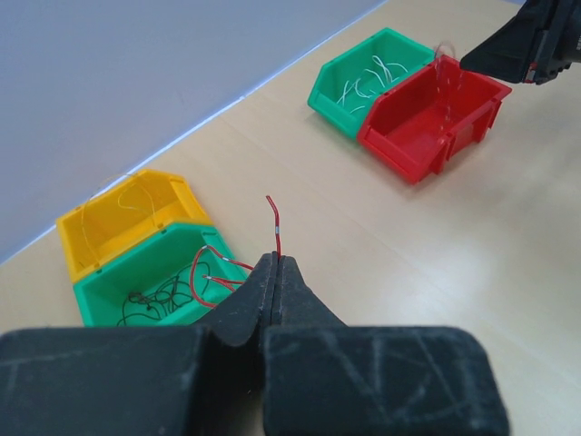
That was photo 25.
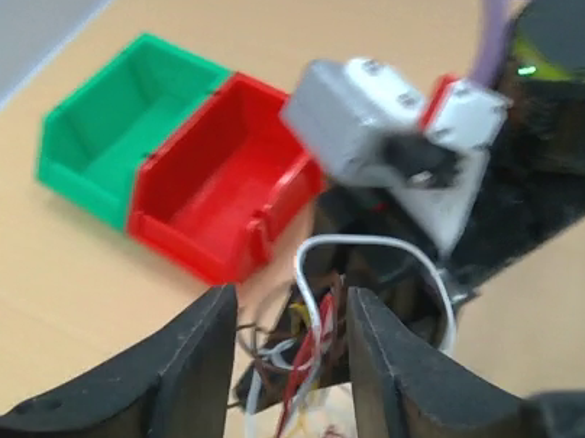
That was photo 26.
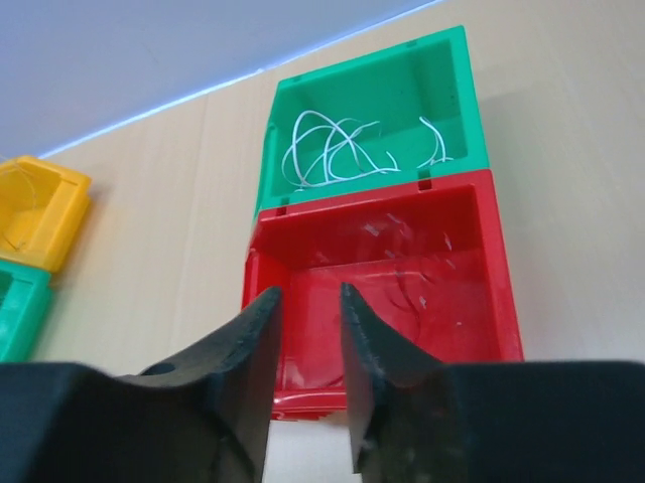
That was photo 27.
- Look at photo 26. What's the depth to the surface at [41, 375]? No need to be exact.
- Looking through the camera, the surface at [41, 375] is about 19 inches away.
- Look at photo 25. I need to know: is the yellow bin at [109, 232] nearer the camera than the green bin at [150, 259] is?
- no
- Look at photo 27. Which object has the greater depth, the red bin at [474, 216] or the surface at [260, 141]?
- Of the two, the red bin at [474, 216] and the surface at [260, 141], the farther is the surface at [260, 141].
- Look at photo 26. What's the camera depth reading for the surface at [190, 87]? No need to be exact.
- Looking through the camera, the surface at [190, 87] is about 23 inches away.
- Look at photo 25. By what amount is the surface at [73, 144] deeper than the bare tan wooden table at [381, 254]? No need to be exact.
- The camera's distance to the surface at [73, 144] is greater than its distance to the bare tan wooden table at [381, 254] by 3 inches.
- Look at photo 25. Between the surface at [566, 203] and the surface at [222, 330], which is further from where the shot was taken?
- Ranking the surface at [222, 330] and the surface at [566, 203] by depth, the farther comes out as the surface at [566, 203].
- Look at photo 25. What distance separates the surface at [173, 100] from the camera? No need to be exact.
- The distance from the camera to the surface at [173, 100] is 24 inches.
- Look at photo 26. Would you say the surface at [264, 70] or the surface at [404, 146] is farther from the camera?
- Of the surface at [264, 70] and the surface at [404, 146], the more distant from the viewpoint is the surface at [264, 70].
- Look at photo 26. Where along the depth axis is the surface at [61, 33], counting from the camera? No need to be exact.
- The surface at [61, 33] appears at a camera distance of 28 inches.
